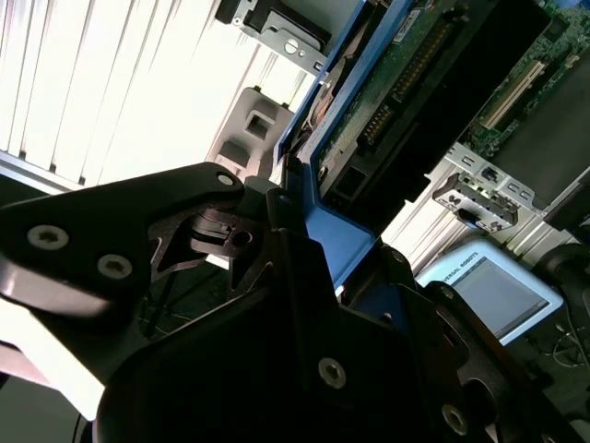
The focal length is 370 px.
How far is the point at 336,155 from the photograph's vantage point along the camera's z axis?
0.459 ft

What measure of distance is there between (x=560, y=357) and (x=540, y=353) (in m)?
0.083

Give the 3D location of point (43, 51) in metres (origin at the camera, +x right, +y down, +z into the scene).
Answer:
(-0.295, -0.198, 0.425)

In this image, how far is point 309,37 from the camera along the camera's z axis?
26.3 cm

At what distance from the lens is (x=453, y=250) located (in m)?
0.539

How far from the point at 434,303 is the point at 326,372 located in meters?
0.068

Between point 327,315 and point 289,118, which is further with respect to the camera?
point 289,118

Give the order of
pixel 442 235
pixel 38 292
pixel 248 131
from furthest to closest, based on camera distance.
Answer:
pixel 442 235 > pixel 248 131 > pixel 38 292

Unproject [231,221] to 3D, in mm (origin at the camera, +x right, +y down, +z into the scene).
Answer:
(-19, 1, 113)

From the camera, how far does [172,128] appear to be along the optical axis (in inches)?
18.59

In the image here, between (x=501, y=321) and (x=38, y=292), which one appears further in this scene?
(x=501, y=321)

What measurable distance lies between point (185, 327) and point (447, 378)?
5.8 cm

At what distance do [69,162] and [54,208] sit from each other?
0.501m

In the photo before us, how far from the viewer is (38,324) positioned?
0.063 metres

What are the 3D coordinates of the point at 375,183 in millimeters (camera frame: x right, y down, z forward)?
(28, -12, 124)

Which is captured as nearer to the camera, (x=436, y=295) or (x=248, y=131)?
(x=436, y=295)

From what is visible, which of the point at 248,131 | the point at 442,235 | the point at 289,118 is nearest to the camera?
the point at 248,131

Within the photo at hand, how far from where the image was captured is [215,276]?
163.2 cm

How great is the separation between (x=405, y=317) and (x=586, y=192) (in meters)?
0.334

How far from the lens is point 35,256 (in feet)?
0.205

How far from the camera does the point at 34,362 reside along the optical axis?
0.069 metres

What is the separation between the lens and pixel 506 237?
0.558 metres

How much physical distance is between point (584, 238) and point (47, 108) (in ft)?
2.551
